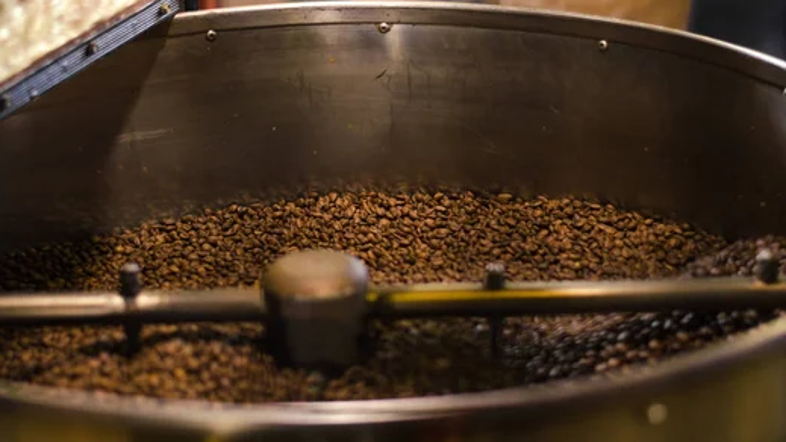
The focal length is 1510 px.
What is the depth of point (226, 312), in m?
1.009
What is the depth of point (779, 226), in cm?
117.4
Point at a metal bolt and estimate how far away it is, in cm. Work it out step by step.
Position in the image: (495, 321)
Opposite edges: (494, 262), (495, 359)
Span in the image = √((495 − 494)² + (359 − 262)²) = 97 px
Real span ≈ 6.6 cm
Distance = focal length × real span / span in the image = 1510 × 6.6 / 97 = 102.7 cm
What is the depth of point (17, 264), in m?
1.228
